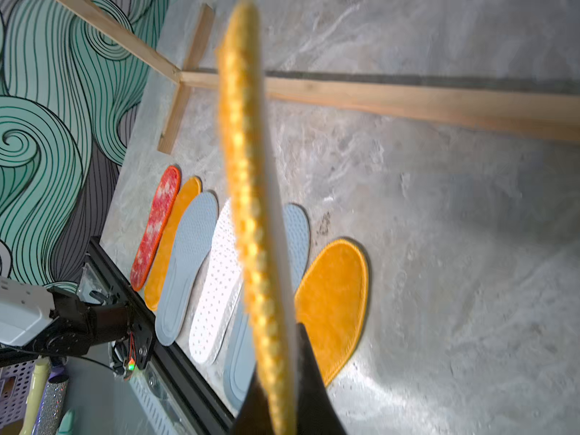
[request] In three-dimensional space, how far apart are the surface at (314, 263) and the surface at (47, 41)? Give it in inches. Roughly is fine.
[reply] Around 27 in.
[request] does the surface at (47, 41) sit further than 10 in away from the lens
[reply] yes
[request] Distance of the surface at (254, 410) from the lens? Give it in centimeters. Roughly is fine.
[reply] Roughly 7 cm.
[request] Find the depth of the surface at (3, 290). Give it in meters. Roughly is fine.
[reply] The depth is 0.32 m.
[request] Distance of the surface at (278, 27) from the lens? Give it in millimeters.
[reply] About 370 mm.
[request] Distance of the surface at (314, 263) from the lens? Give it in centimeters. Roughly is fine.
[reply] I'd estimate 27 cm.
